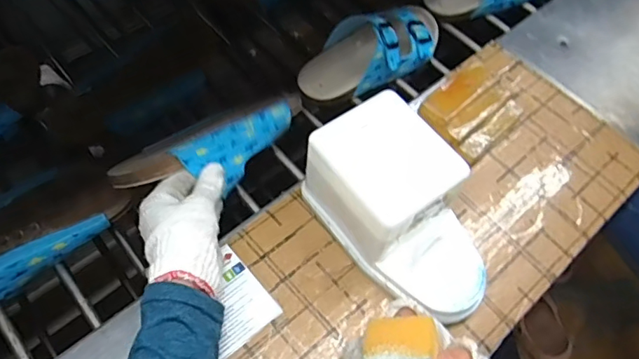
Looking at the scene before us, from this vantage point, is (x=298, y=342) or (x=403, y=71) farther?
(x=403, y=71)

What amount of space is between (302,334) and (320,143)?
167 millimetres

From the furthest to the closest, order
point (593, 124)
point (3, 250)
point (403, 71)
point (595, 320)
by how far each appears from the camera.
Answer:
point (595, 320) → point (403, 71) → point (593, 124) → point (3, 250)

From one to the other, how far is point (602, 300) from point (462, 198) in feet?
3.248

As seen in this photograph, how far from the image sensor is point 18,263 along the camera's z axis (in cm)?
47.6

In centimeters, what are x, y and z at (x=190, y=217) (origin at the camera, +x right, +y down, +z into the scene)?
(-10.9, 3.2, 43.0)

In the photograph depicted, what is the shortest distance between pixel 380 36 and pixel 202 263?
0.349 m

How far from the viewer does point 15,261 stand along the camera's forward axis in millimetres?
475

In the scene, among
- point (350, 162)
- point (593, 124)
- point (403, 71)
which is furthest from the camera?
point (403, 71)

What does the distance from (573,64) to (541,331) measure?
0.753 meters

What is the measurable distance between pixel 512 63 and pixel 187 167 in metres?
0.412

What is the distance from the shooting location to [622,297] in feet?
4.157

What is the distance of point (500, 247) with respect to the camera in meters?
0.496

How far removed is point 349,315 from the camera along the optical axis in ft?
1.487

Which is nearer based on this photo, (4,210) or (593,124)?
(4,210)

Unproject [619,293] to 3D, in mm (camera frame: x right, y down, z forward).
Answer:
(746, 284, 1268)

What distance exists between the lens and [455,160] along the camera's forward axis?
423mm

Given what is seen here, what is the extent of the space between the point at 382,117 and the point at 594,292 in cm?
110.5

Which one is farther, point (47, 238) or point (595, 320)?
point (595, 320)

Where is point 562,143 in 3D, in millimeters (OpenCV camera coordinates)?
(270, -40, 566)

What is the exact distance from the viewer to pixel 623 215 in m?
0.705

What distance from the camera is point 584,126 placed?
581mm

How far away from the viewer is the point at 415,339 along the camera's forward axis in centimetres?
33.3
